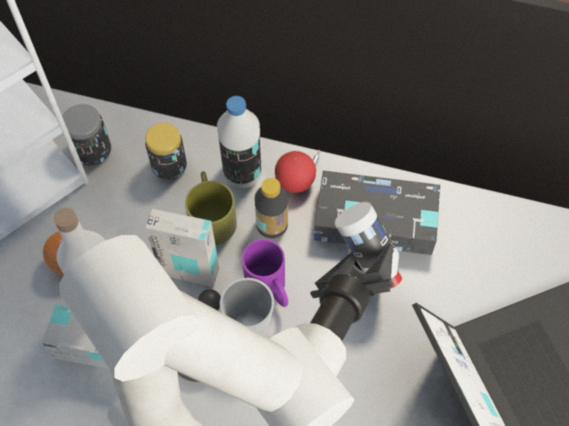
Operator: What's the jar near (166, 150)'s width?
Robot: 0.06 m.
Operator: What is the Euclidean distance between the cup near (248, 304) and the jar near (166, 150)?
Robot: 0.30 m.
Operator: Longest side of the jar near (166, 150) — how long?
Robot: 0.10 m.
